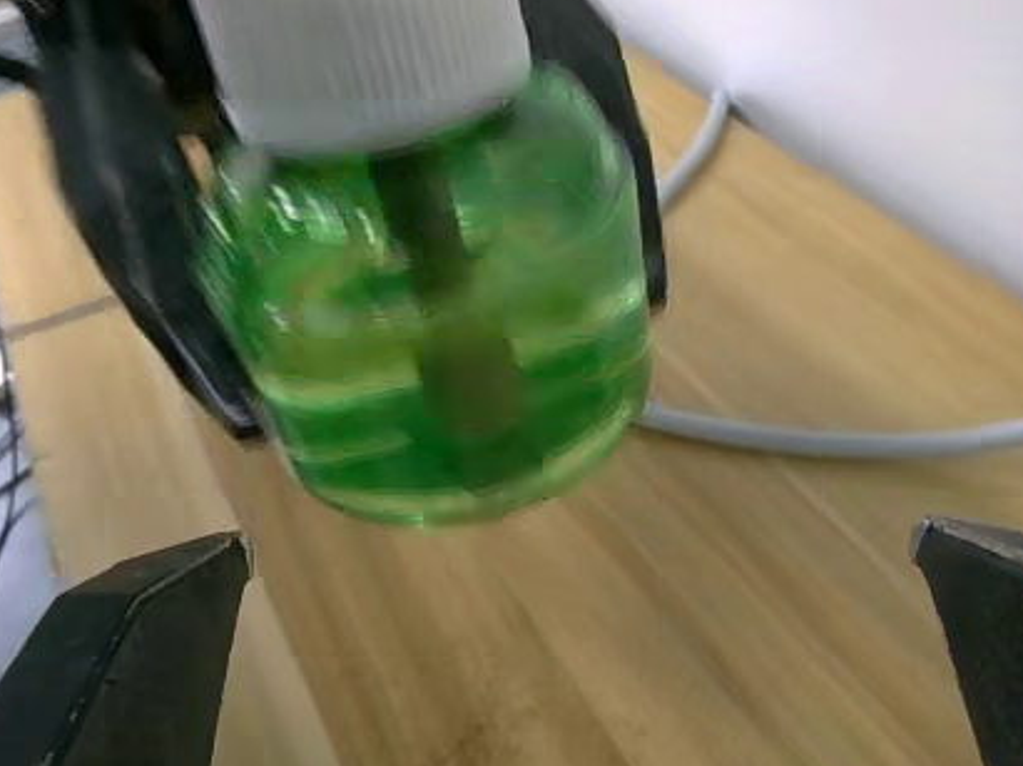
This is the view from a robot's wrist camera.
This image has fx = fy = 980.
check: width of the small green liquid bottle at (434, 302) < 20 millimeters? No.
Compute the depth of the small green liquid bottle at (434, 302) in camera coordinates. Tell me briefly. About 90 millimeters from the camera.
